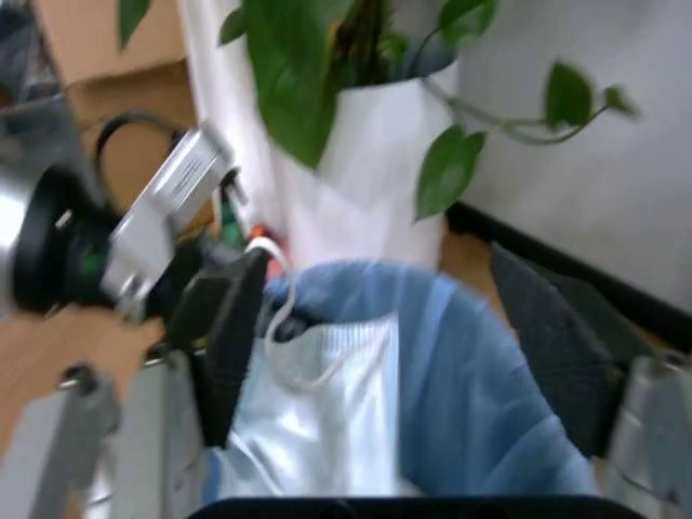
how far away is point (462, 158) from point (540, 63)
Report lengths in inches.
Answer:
~19.8 in
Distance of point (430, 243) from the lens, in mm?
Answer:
~696 mm
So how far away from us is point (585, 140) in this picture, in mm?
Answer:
~720 mm
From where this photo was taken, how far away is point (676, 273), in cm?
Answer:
~65.9 cm
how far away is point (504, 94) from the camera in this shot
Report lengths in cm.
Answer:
~83.0 cm
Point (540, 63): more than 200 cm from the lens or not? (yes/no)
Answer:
no
